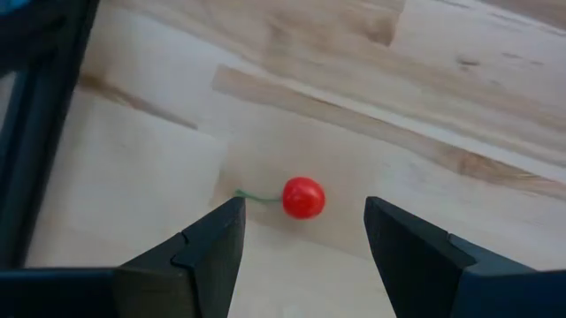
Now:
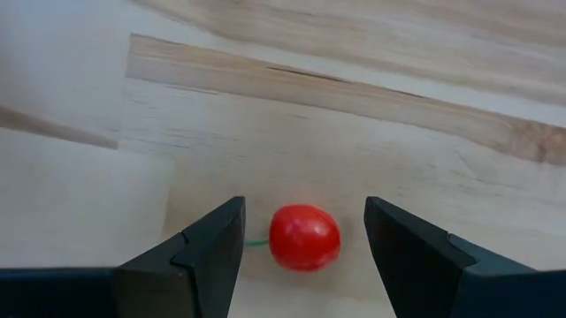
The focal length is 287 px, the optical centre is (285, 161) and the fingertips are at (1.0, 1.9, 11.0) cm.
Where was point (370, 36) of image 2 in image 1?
[358, 81]
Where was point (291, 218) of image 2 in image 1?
[297, 185]
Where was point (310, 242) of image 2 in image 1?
[307, 201]
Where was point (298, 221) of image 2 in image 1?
[301, 186]
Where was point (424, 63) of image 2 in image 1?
[389, 101]
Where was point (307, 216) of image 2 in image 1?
[306, 184]
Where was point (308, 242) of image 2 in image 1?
[306, 201]
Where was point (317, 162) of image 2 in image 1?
[316, 154]
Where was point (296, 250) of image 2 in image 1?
[298, 205]
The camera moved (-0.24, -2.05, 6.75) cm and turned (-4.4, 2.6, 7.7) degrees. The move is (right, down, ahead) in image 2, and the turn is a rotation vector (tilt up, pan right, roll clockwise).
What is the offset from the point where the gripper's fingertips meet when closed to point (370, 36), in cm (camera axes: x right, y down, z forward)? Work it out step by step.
Same point in image 1: (358, 81)
Lens distortion: small
Without the rotation = (358, 81) rotated by (4.4, -2.6, -7.7) degrees = (333, 49)
Shift in x = 333 - 370 = -37 px
Pixels from centre = 333 - 285 = 48 px
Depth = (focal length · move right - pixels from centre · move ahead) / shift = (287 · (-0.24) - 48 · 6.75) / (-37) = (-68.88 - 324) / (-37) = -392.88 / (-37) = 10.6 cm
Right of the camera = (x - centre x) · depth / focal length = (370 - 285) · 10.6 / 287 = 3.1 cm
Down from the camera = (y - centre y) · depth / focal length = (36 - 161) · 10.6 / 287 = -4.6 cm
Offset = (right, down, depth) - fingertips = (3.1, -4.6, 10.6) - (1.0, 1.9, 11.0) = (2.1, -6.5, -0.4) cm
Would closing now pinch that exact spot? no
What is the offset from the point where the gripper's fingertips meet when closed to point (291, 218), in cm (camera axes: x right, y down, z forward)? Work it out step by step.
Same point in image 1: (297, 185)
Lens distortion: small
Without the rotation = (297, 185) rotated by (4.4, -2.6, -7.7) degrees = (286, 162)
Shift in y = 162 - 218 = -56 px
Pixels from centre = 162 - 161 = 1 px
Depth = (focal length · move down - pixels from centre · move ahead) / shift = (287 · (-2.05) - 1 · 6.75) / (-56) = (-588.35 - 6.75) / (-56) = -595.1 / (-56) = 10.6 cm
Right of the camera = (x - centre x) · depth / focal length = (291 - 285) · 10.6 / 287 = 0.2 cm
Down from the camera = (y - centre y) · depth / focal length = (218 - 161) · 10.6 / 287 = 2.1 cm
Offset = (right, down, depth) - fingertips = (0.2, 2.1, 10.6) - (1.0, 1.9, 11.0) = (-0.8, 0.2, -0.4) cm
Would closing now pinch that exact spot? yes
